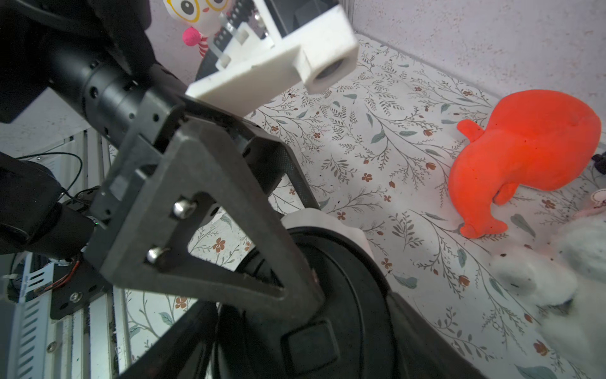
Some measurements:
Need depth of the spot at 443,205 from the camera. Roughly is fine. Tell me briefly.
Looks like 31 cm.

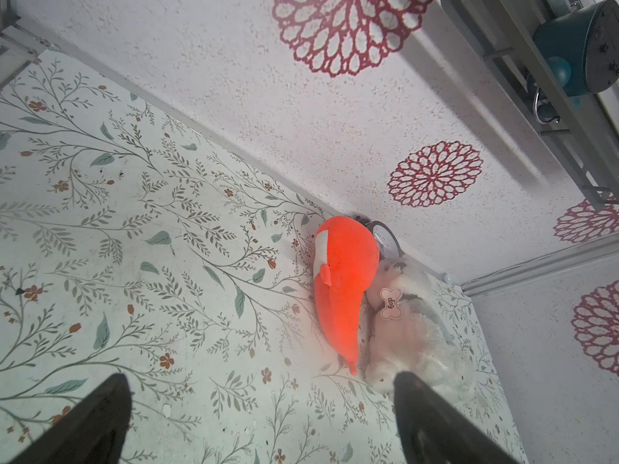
Need depth of the spot at 13,209 from the camera. Roughly is fine. Tell me briefly.
Looks like 24 cm.

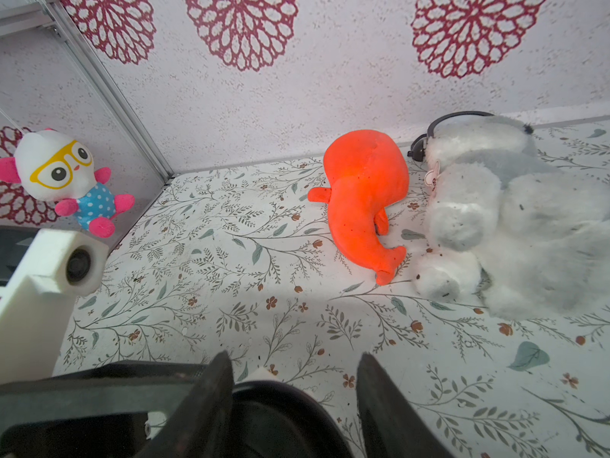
Need depth of the spot at 565,436 from the camera. Roughly is fine. Tell me briefly.
Looks like 21 cm.

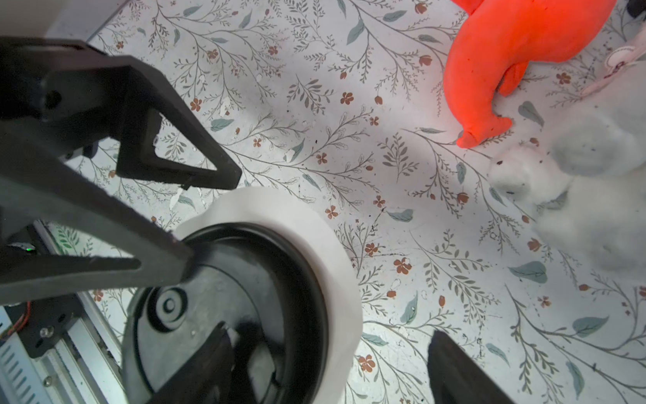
Need depth of the spot at 532,197 from the camera. Roughly is fine. Tell me briefly.
Looks like 24 cm.

